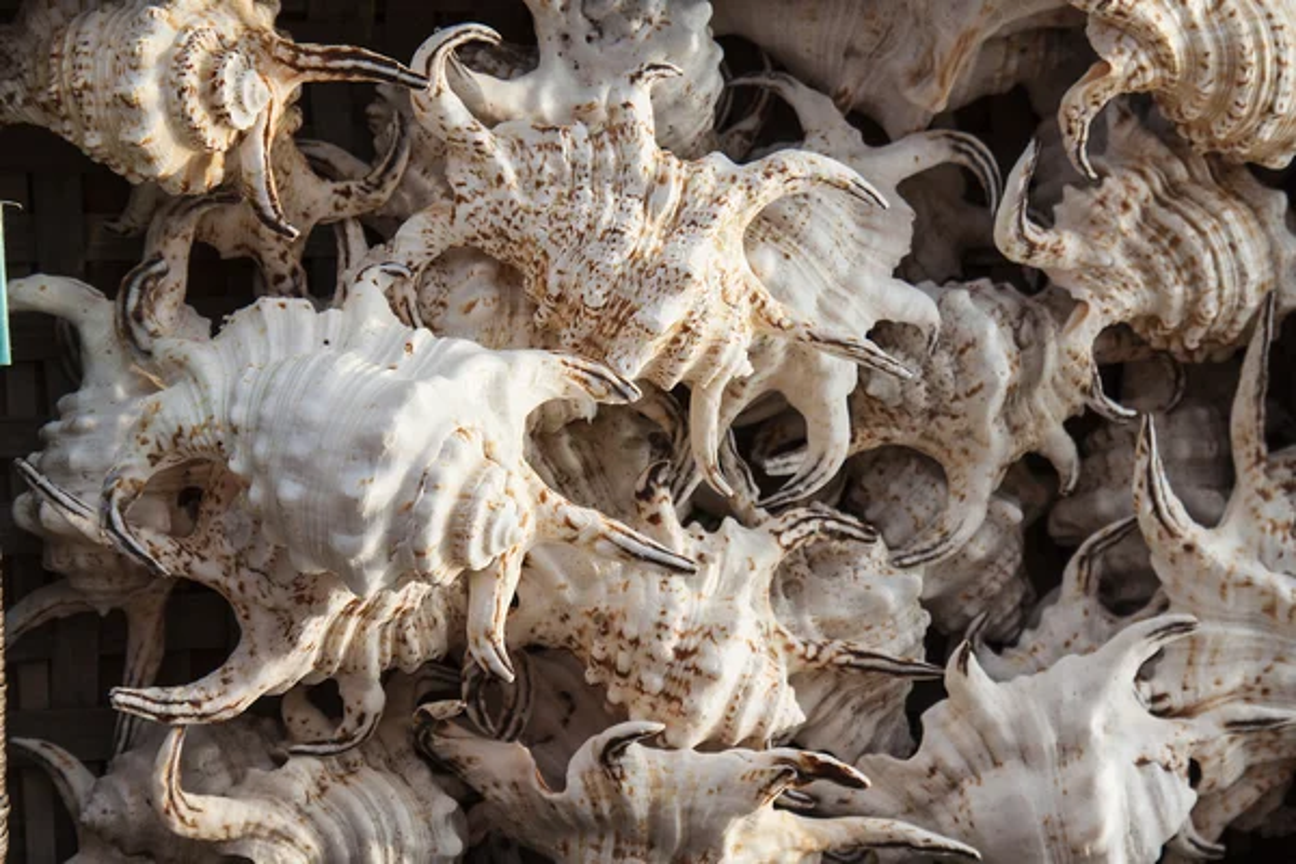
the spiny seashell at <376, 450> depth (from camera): 577 millimeters
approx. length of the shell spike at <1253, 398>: 48 millimeters
